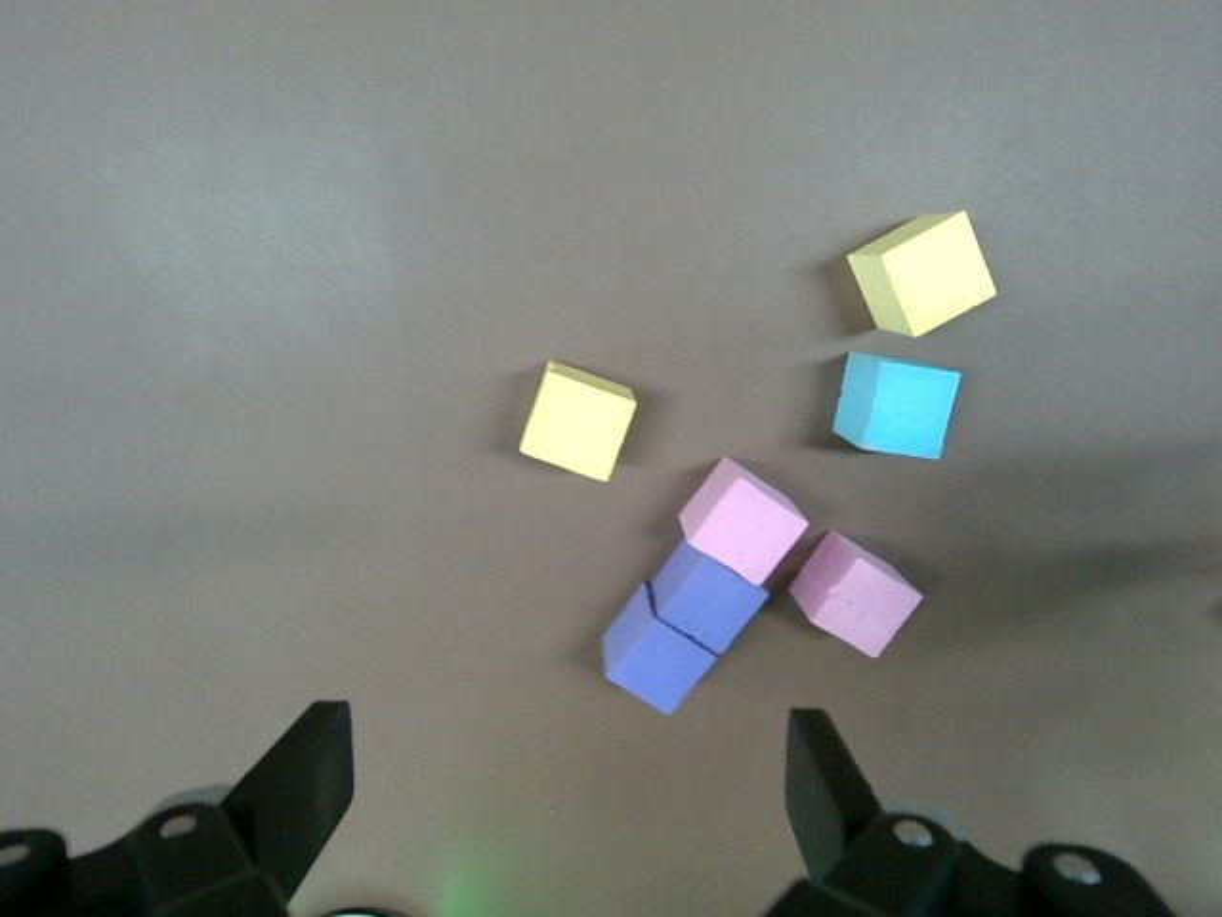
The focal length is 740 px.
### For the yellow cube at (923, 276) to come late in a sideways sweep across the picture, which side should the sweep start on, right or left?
Left

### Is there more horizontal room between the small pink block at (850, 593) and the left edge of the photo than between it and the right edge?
Yes

